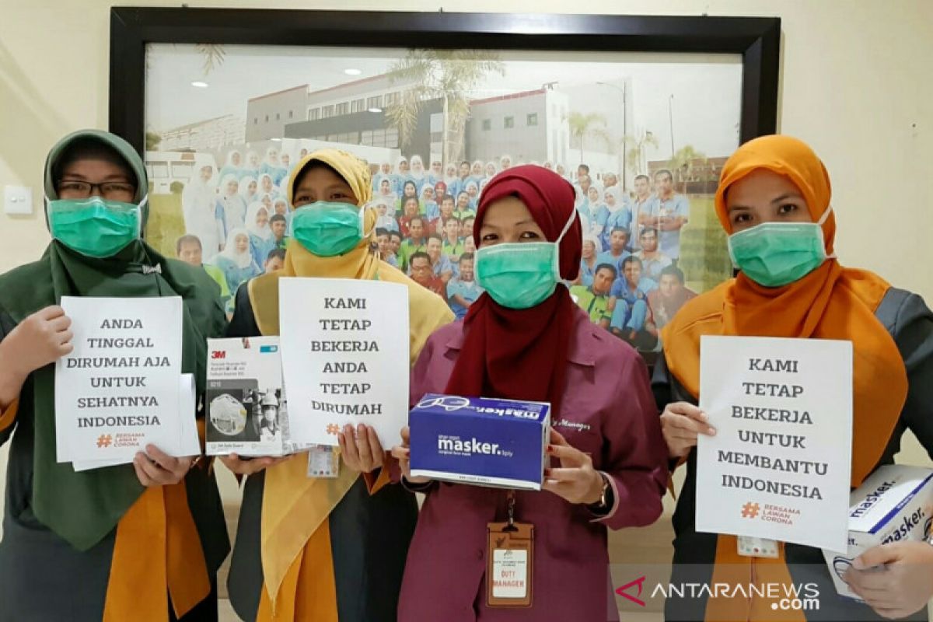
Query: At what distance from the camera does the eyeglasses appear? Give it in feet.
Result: 4 feet from the camera.
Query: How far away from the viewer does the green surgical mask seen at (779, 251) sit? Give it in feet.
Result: It's roughly 4 feet from the lens.
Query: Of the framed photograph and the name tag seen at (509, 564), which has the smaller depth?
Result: Pretty sure it's the name tag.
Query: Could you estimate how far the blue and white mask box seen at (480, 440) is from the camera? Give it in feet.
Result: About 3 feet.
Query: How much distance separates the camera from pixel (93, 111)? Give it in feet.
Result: About 6 feet.
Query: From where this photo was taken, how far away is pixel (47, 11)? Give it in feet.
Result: 6 feet, roughly.
